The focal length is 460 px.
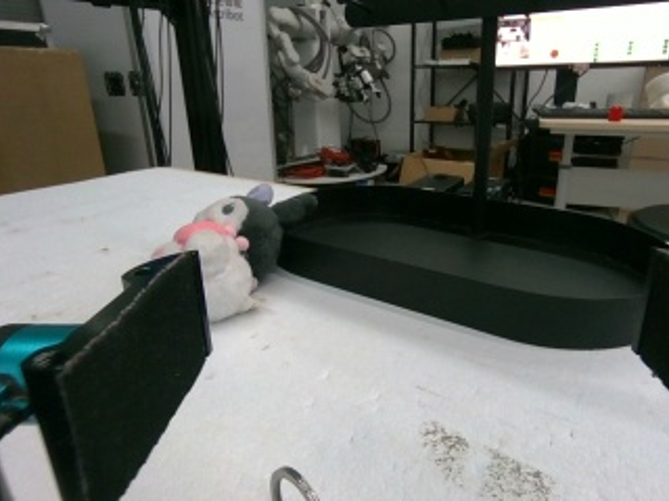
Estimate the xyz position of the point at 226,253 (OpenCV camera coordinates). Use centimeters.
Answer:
(-5.9, 0.2, 25.8)

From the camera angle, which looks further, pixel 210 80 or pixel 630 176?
pixel 630 176

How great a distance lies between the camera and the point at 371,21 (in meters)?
0.359

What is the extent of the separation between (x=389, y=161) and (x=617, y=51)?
2.074 m

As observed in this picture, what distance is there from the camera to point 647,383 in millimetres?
196

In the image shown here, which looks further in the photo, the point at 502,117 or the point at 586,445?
the point at 502,117

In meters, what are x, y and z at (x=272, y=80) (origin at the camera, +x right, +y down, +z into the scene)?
(-0.379, -1.069, 2.883)

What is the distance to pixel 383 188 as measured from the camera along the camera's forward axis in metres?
0.431

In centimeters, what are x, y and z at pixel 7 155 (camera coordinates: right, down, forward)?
(-120.0, -35.1, 176.9)

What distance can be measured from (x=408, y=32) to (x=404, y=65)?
22.8cm

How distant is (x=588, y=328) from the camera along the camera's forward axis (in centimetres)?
21.8

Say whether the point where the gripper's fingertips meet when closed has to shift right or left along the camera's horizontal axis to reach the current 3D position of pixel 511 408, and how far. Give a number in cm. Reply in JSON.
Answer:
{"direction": "right", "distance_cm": 5.7}

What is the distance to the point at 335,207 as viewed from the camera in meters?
0.439

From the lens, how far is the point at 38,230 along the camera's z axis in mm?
457

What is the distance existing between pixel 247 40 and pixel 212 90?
1253 millimetres

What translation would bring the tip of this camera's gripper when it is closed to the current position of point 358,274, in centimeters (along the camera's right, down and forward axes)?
(-0.2, 0.9, 17.7)

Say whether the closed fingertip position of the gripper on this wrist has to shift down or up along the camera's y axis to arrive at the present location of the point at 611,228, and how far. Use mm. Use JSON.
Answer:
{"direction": "up", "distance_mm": 22}

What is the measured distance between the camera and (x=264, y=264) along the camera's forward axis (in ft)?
1.010

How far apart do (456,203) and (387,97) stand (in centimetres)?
325.3

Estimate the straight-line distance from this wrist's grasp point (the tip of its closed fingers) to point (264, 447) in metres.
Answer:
0.107

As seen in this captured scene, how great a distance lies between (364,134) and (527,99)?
4.268 ft

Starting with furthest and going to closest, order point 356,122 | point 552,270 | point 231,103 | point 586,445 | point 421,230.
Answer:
point 356,122
point 231,103
point 421,230
point 552,270
point 586,445

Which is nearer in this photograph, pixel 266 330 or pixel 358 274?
pixel 266 330

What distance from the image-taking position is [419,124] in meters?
3.462

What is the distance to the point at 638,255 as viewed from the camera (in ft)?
0.984

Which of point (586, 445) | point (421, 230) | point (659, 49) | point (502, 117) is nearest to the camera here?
point (586, 445)
